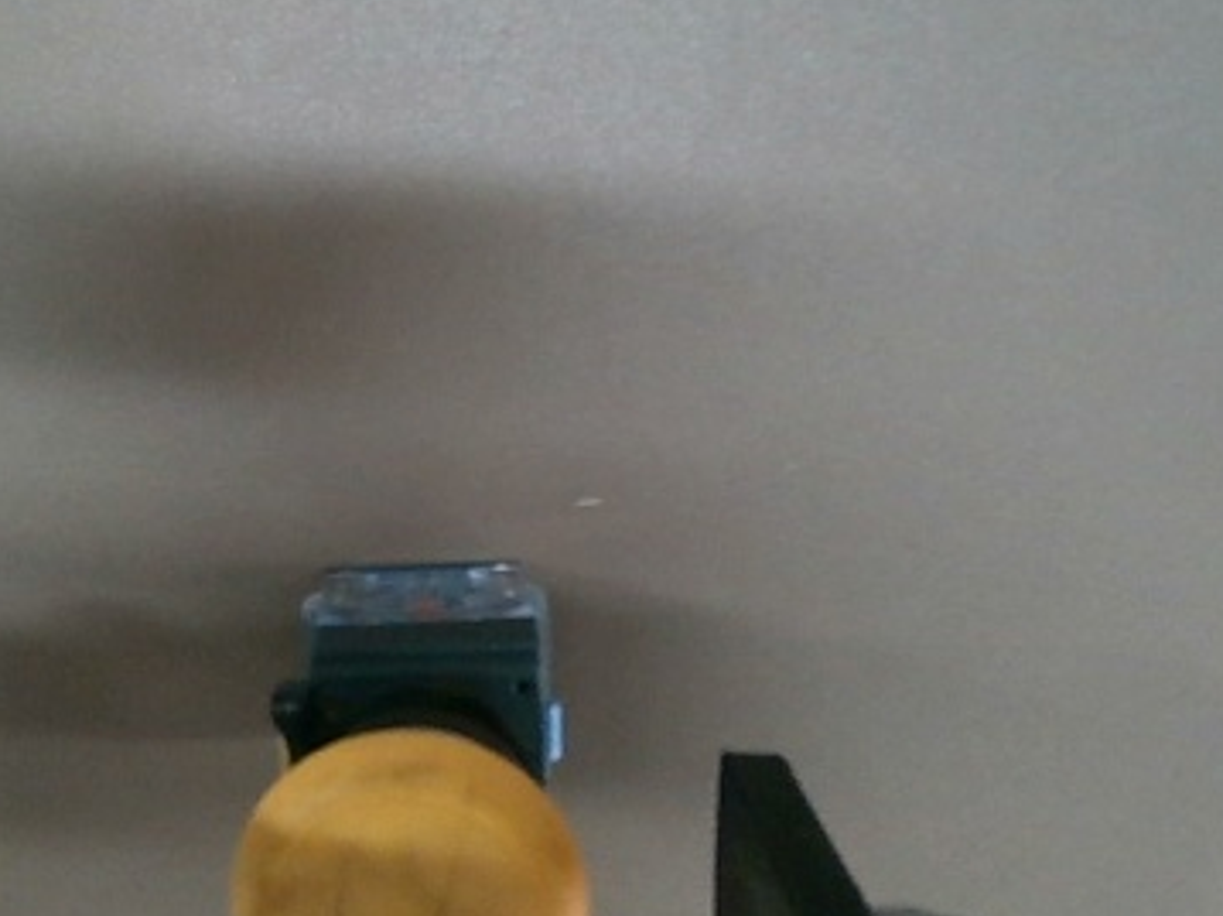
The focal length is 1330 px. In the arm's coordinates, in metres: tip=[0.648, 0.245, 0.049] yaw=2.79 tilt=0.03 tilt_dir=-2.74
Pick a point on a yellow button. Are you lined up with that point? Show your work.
Yellow button: at (404, 900)
Going straight down, the gripper lands at: (341, 787)
Error right in the image ≈ 0.008 m
Error up in the image ≈ 0.000 m
Image right, in the arm's axes = (cos(yaw), sin(yaw)) = (cos(2.79), sin(2.79)) = (-0.939, 0.344)
Image up, in the arm's axes = (-sin(yaw), cos(yaw)) = (-0.344, -0.939)
Move = error right * image right + error up * image up = 0.008 * (-0.939, 0.344) + 0.000 * (-0.344, -0.939) = (-0.008, 0.003) m
New position = tip + move = (0.648, 0.245) + (-0.008, 0.003) = (0.640, 0.248) m
Distance to move = sqrt((-0.008)^2 + 0.003^2) = 0.009 m
Lined up (within 0.02 m)? 0.009 < 0.02, so yes
